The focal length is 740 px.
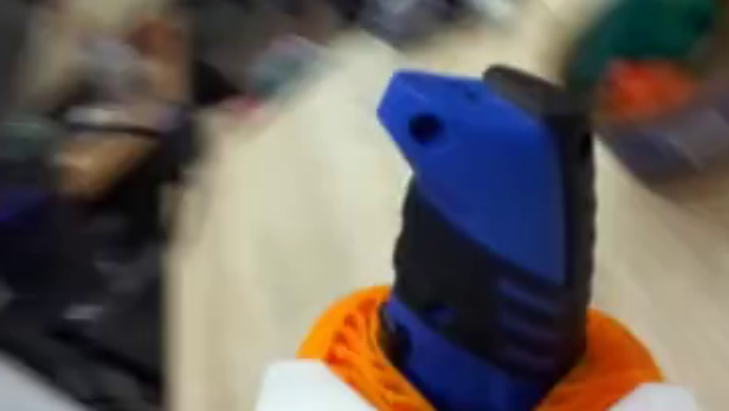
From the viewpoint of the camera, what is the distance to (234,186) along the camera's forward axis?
90.4cm

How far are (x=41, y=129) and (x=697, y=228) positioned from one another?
155.2cm

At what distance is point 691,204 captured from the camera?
0.46 meters

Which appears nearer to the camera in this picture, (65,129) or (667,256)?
(667,256)

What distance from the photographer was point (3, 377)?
1.238ft

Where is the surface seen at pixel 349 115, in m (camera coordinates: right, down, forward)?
(-0.015, -0.098, 0.826)

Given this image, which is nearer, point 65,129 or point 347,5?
point 347,5

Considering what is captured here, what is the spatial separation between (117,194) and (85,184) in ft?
0.20

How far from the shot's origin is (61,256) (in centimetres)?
109.5

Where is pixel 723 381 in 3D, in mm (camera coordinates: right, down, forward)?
(197, 97, 378)

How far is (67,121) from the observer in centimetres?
183.2

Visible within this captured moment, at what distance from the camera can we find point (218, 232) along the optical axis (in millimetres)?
858

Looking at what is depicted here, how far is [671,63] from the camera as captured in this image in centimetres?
46.4

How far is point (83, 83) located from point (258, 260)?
1.42 m

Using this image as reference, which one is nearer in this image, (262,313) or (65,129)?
(262,313)

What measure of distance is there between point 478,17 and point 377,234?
26.9 cm

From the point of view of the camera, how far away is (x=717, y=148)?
1.440ft
